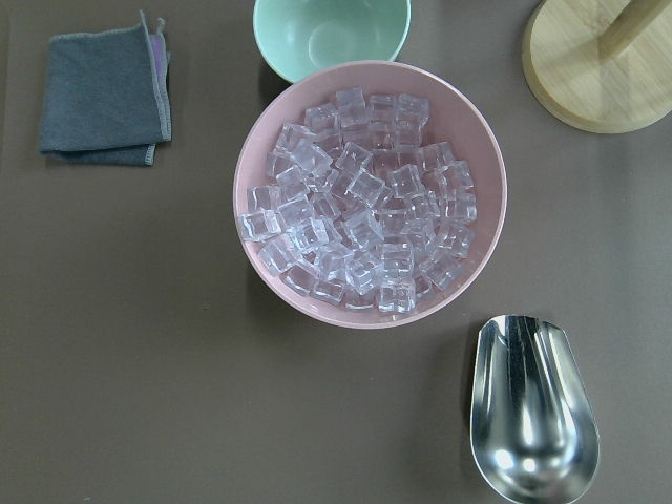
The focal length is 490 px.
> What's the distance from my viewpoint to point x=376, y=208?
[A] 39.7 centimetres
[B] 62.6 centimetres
A
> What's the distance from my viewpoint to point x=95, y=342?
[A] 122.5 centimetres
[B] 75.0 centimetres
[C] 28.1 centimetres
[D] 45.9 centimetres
D
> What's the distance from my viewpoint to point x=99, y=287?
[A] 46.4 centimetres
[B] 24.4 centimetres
A
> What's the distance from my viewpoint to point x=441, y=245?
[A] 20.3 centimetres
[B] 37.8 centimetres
B
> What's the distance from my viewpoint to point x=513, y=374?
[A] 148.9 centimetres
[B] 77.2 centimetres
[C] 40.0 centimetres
C
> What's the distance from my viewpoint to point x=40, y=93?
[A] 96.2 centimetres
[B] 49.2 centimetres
B
